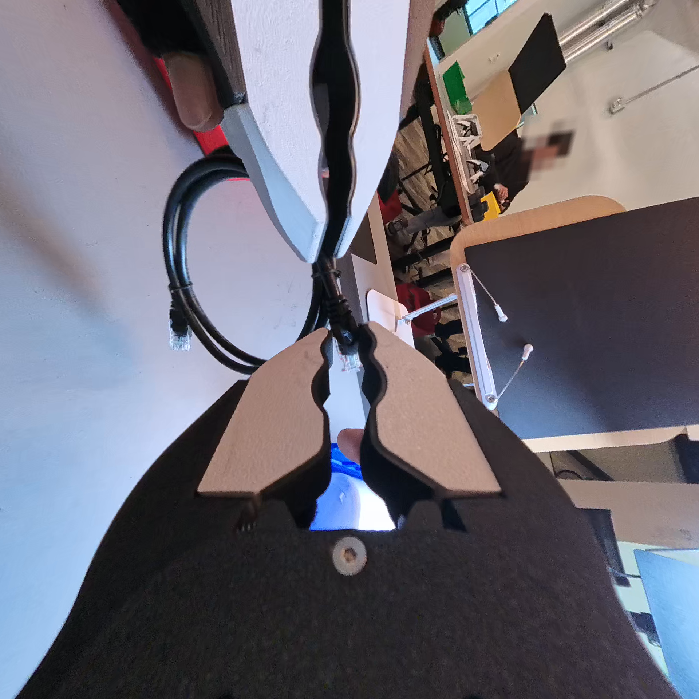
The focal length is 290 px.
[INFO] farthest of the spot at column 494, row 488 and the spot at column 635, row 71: the spot at column 635, row 71
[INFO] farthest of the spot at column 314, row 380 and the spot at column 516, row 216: the spot at column 516, row 216
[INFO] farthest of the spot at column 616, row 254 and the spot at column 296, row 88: the spot at column 616, row 254
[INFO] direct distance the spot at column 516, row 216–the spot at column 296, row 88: 457 mm
